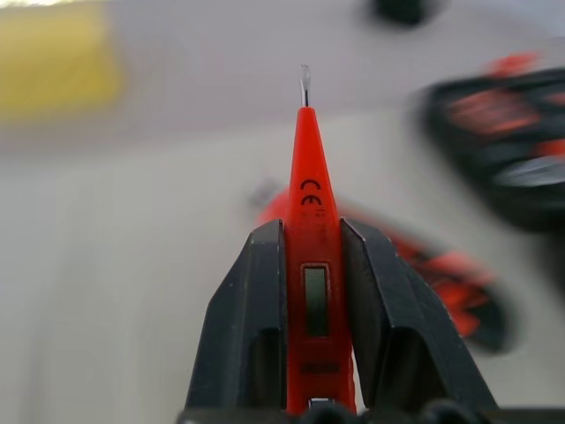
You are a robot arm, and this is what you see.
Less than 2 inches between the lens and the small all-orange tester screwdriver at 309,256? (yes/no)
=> no
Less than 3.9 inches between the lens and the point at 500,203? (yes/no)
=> no
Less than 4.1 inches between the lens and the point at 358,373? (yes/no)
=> yes
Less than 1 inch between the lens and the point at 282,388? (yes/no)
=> no
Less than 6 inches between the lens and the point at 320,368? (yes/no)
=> yes
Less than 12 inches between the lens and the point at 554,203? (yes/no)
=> yes
